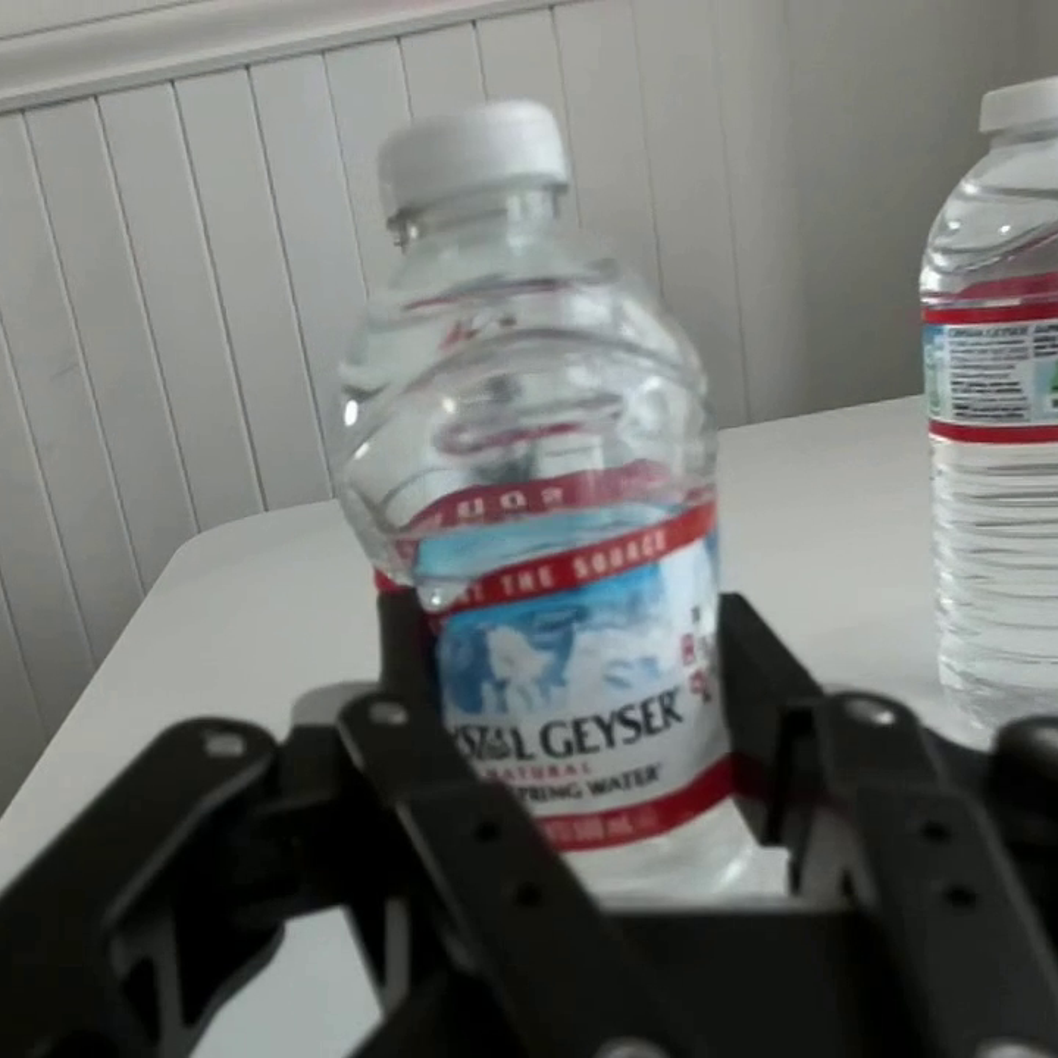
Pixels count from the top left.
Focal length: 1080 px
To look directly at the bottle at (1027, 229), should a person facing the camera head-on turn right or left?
left
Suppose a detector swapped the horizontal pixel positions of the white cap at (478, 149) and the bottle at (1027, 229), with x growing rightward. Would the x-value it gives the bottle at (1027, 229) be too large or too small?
too small
